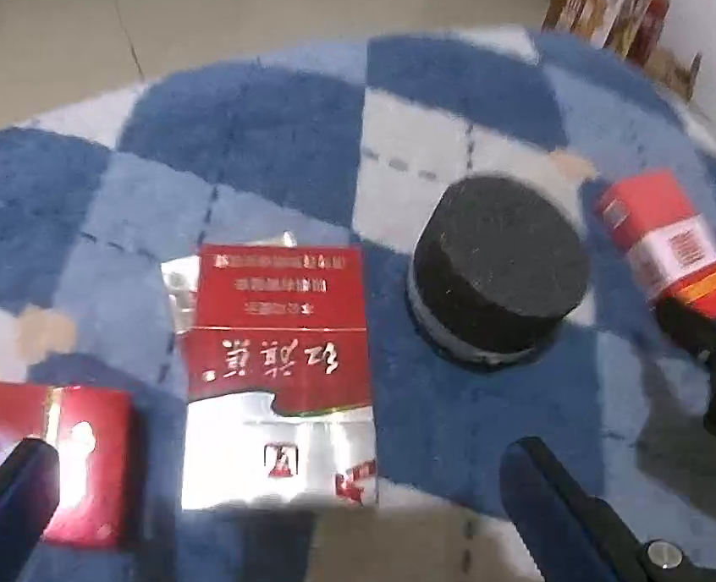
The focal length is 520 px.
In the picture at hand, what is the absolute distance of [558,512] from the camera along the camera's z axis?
0.282 feet

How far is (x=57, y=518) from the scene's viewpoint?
13.3 centimetres

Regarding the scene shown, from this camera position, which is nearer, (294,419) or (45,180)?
(294,419)

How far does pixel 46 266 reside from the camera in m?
0.197

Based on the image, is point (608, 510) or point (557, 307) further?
point (557, 307)

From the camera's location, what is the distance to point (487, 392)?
20.7 centimetres

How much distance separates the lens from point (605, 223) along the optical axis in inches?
10.47

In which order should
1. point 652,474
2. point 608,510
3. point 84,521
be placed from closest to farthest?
point 608,510, point 84,521, point 652,474

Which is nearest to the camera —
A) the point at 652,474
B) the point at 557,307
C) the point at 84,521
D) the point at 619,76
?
the point at 84,521

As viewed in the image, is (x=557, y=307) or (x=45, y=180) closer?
(x=557, y=307)

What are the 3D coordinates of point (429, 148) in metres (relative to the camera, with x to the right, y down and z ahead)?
(0.040, -0.075, 0.264)

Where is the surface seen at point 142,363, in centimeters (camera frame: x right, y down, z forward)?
(-8.4, 2.8, 18.6)

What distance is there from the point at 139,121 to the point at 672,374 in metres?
0.309

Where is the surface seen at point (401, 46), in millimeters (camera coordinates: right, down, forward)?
(34, -159, 309)

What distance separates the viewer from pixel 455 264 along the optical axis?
6.85 inches

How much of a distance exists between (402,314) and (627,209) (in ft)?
0.471

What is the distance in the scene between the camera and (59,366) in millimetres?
178

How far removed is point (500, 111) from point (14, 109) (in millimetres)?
1046

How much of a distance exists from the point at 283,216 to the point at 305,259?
2.57 inches

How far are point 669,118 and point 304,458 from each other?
0.384 m

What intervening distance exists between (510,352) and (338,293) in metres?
0.075

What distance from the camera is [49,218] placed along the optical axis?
0.208m

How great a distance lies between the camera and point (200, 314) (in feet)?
0.507
